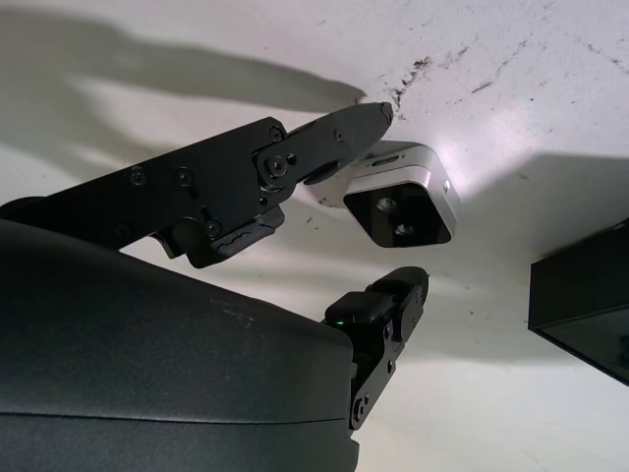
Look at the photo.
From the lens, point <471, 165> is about 16.3 cm away.
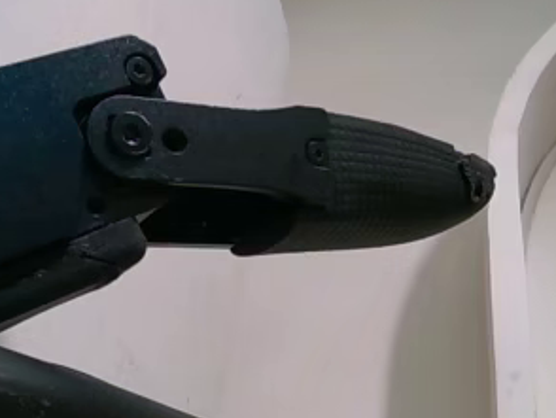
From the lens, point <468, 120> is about 125.8 cm away.
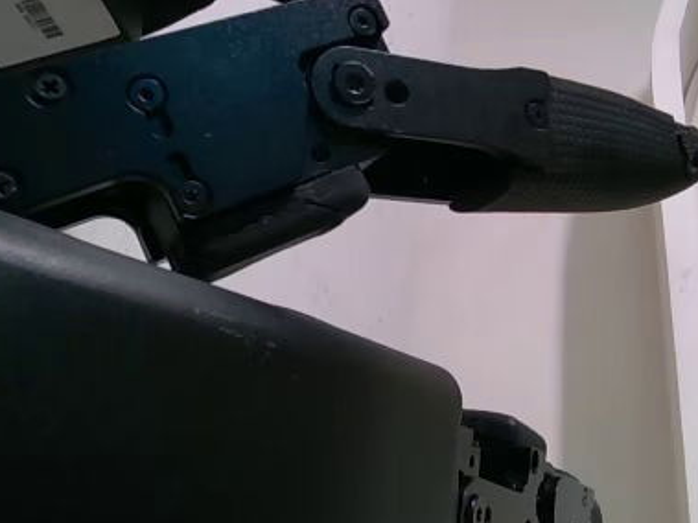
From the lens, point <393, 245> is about 66.3 cm away.
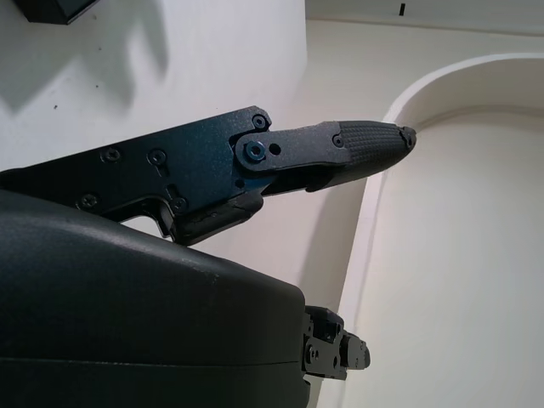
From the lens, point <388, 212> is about 95.7 cm away.
